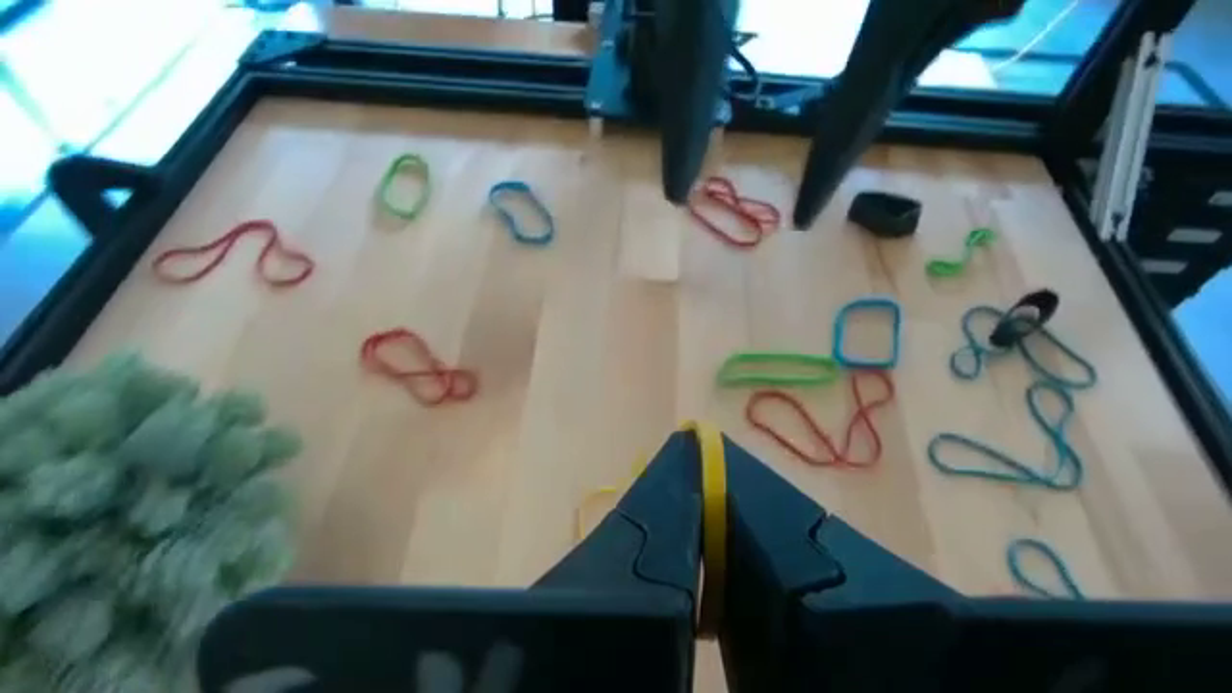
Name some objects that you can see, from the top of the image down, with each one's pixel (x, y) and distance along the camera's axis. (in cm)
- black plastic part: [898, 41], 13.5 cm
- black plastic part: [270, 47], 57.4 cm
- black plastic part: [83, 183], 44.4 cm
- green rubber band: [984, 235], 48.9 cm
- red rubber band: [224, 243], 44.9 cm
- black plastic part: [1032, 310], 42.2 cm
- teal rubber band: [967, 362], 41.4 cm
- green rubber band: [828, 370], 40.6 cm
- red rubber band: [439, 384], 38.6 cm
- red rubber band: [863, 414], 38.6 cm
- teal rubber band: [1069, 472], 36.8 cm
- pale green plush object: [135, 505], 21.2 cm

